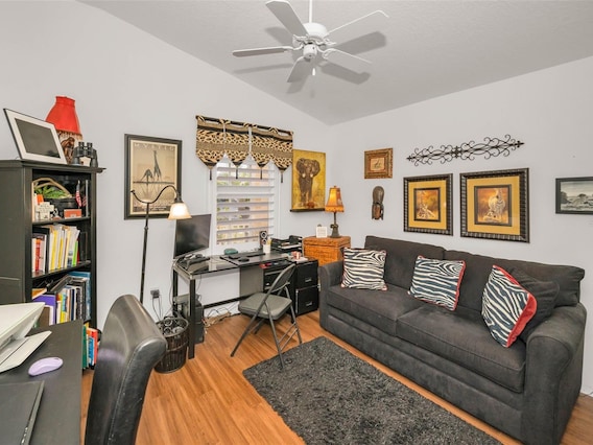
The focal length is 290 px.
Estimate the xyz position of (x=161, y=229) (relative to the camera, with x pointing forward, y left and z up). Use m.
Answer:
(3.19, 1.48, -0.07)

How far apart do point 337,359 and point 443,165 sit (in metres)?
2.37

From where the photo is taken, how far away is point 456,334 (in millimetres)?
2166

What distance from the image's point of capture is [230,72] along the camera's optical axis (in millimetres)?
3512

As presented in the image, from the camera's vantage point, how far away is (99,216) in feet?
9.24

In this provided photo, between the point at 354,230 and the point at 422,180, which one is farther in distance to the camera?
the point at 354,230

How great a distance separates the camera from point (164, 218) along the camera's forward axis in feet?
10.5

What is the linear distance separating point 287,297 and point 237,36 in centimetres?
278

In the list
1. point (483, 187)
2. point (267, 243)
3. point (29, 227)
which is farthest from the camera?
point (267, 243)

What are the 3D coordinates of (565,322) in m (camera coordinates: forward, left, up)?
(1.93, -1.75, -0.65)

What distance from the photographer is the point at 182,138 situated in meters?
3.27

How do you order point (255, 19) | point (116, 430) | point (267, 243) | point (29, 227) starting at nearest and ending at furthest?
point (116, 430), point (29, 227), point (255, 19), point (267, 243)

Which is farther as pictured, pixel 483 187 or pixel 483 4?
pixel 483 187

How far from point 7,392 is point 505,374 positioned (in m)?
2.43

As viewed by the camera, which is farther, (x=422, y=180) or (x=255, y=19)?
(x=422, y=180)

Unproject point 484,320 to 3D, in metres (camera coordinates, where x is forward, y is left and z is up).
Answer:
(2.31, -1.47, -0.76)

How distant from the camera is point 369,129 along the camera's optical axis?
13.4 ft

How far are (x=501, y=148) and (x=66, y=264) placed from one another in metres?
4.00

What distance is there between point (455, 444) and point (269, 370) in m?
1.42

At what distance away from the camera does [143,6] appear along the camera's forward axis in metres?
2.59

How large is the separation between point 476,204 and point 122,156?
3628 millimetres

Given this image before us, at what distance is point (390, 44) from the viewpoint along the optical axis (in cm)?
251

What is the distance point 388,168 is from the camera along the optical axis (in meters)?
3.83
